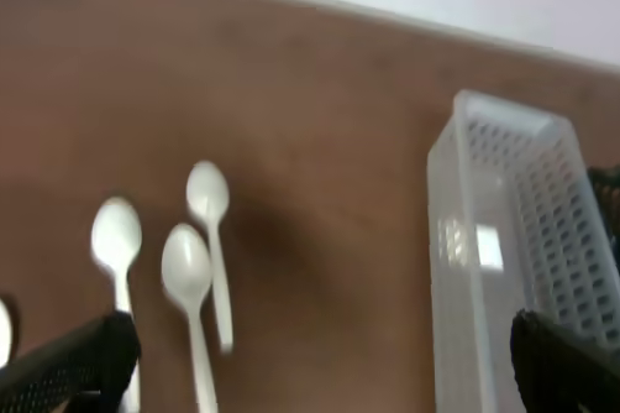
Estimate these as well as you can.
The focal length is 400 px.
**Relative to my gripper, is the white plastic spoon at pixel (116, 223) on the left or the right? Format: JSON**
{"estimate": "left"}

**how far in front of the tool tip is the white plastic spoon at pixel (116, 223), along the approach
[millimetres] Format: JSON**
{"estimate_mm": 211}

